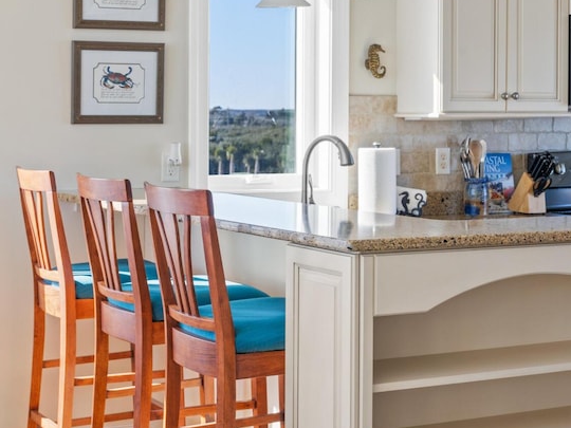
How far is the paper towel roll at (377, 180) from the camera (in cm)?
436.3
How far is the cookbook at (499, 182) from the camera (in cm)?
502.7
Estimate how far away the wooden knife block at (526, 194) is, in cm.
494.5
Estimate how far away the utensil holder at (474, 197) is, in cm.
491.4
